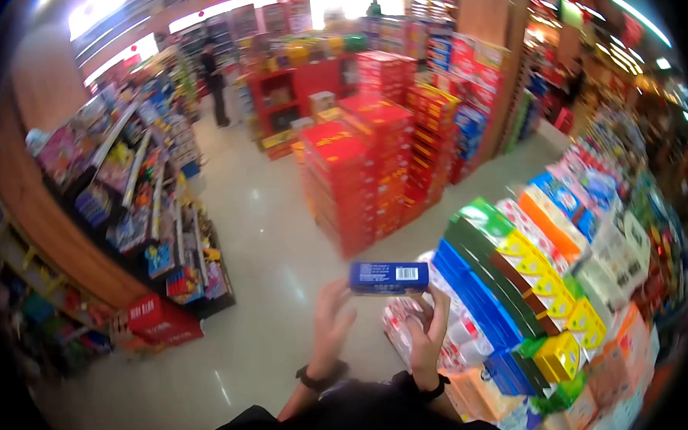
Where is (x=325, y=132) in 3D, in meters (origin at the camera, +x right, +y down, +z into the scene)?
(-0.103, -0.467, 1.308)

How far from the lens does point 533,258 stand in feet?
1.420

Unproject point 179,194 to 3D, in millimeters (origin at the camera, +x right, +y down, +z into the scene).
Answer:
(-1286, -153, 1549)

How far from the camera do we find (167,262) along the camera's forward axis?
1067 mm

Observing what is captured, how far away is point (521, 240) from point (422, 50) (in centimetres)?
395.9

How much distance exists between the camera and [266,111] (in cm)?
228.6

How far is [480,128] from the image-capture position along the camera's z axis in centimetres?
182.5

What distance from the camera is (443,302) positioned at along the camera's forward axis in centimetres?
35.7

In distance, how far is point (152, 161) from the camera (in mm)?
1215

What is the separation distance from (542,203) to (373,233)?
1.189 meters

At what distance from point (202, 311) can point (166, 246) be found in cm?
64.6

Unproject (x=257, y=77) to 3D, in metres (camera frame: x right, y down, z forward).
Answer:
(-0.893, -1.411, 2.046)

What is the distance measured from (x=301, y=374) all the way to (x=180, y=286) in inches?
49.21

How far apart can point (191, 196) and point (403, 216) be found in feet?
6.431

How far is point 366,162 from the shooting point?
1.244 m

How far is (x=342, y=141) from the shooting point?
4.030ft

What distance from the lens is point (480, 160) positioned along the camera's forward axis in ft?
7.800

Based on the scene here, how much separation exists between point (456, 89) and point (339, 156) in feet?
4.666
